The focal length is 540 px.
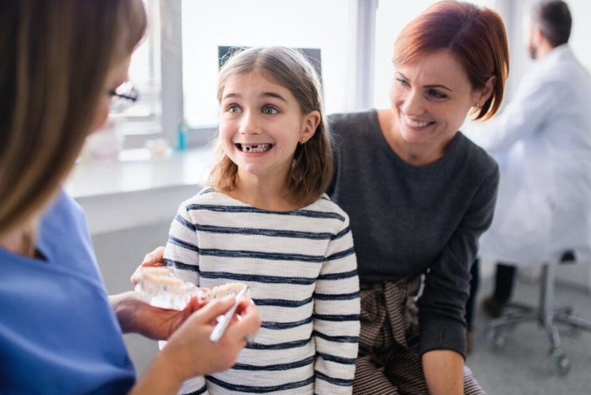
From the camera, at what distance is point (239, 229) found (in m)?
1.07

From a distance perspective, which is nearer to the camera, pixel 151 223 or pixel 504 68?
pixel 504 68

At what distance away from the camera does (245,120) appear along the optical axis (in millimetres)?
1028

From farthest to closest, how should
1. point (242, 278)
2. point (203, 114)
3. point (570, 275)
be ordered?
1. point (570, 275)
2. point (203, 114)
3. point (242, 278)

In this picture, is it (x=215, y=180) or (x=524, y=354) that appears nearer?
(x=215, y=180)

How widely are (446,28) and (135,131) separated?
47.8 inches

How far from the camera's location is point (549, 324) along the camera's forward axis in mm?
2581

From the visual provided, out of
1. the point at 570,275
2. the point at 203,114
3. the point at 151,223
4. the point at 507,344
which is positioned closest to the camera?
the point at 151,223

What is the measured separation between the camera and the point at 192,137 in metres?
2.14

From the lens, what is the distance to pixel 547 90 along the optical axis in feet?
7.56

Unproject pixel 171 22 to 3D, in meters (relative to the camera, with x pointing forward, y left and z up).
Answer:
(1.91, 0.44, 0.63)

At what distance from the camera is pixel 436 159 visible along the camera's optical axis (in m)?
1.35

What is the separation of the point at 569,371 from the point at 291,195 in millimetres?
1864

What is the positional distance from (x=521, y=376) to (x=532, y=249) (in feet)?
1.79

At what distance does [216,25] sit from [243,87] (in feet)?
3.83

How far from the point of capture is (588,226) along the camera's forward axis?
2.30 meters

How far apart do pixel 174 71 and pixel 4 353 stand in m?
1.55

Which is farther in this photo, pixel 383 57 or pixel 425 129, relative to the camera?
pixel 383 57

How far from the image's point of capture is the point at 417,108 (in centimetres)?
126

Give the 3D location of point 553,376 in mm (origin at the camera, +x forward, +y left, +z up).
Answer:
(2312, -1095, -763)

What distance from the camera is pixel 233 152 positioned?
3.50 ft

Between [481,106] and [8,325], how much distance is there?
1169 mm

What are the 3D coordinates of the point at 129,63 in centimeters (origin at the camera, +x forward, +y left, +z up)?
(70, 22, 17)
